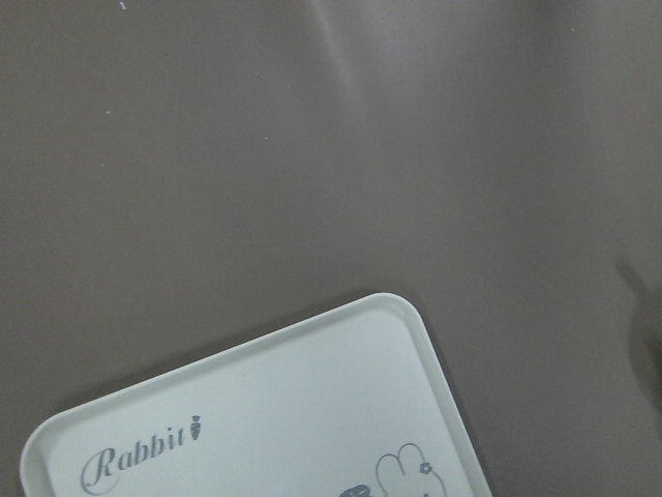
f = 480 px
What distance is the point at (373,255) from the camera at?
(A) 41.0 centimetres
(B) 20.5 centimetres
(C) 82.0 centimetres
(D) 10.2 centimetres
(A) 41.0 centimetres

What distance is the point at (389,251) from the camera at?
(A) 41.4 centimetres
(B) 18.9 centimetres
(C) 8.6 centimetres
(A) 41.4 centimetres

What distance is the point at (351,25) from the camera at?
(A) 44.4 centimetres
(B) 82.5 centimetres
(A) 44.4 centimetres

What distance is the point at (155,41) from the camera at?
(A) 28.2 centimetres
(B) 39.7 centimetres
(B) 39.7 centimetres

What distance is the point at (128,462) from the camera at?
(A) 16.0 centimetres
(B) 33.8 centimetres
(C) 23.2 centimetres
(B) 33.8 centimetres

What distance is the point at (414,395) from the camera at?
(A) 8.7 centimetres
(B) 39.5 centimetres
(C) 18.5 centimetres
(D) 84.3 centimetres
(B) 39.5 centimetres

